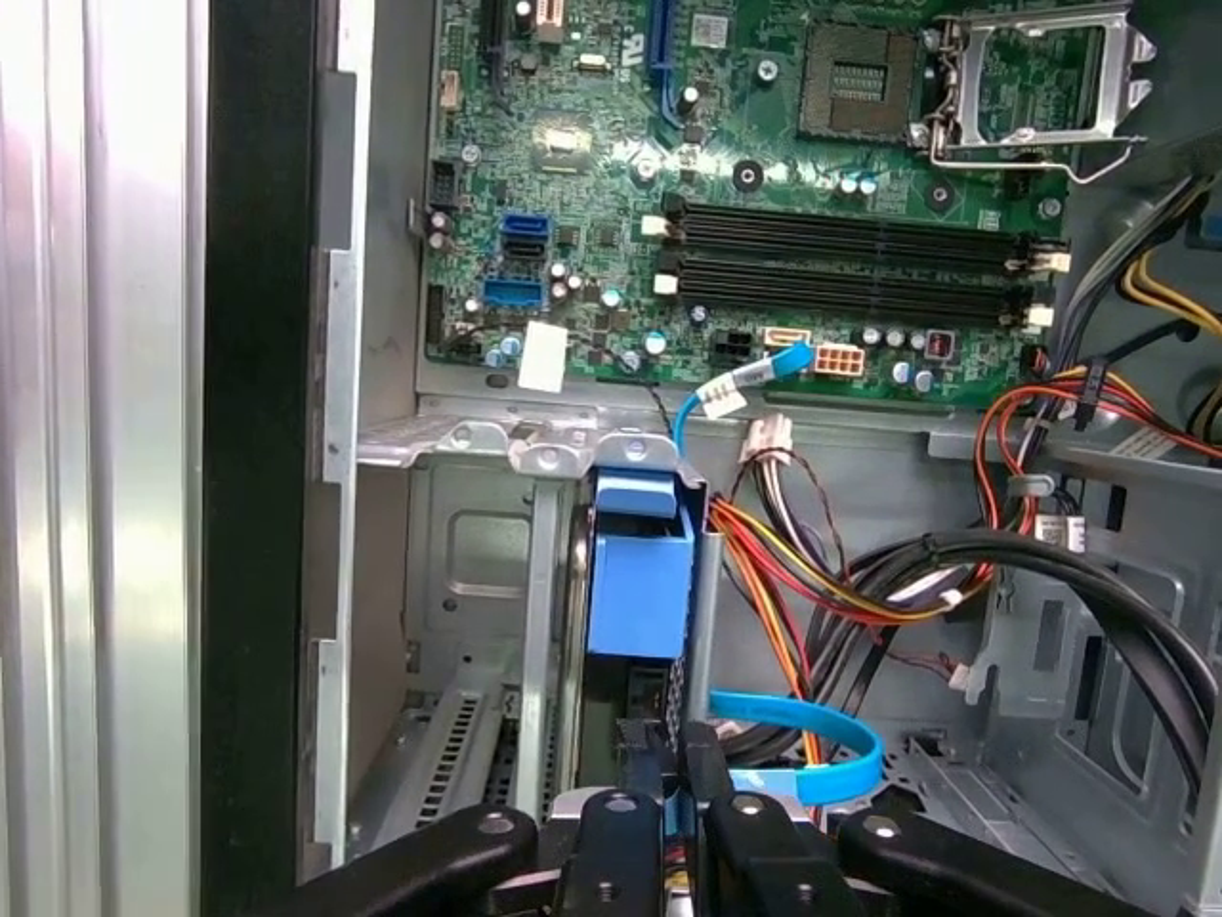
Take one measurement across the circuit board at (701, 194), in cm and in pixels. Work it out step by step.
Real span ≈ 24.3 cm
Edges: (430, 185), (1061, 206)
Span in the image = √((1061 - 430)² + (206 - 185)²) = 631 px
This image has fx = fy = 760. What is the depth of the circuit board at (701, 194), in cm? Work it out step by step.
Distance from the camera = focal length × real span / span in the image = 760 × 24.3 / 631 = 29.3 cm
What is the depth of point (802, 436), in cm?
31.2
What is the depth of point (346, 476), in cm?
14.9
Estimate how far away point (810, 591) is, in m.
0.25
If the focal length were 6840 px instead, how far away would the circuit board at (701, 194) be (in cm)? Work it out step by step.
Distance from the camera = focal length × real span / span in the image = 6840 × 24.3 / 631 = 263.4 cm
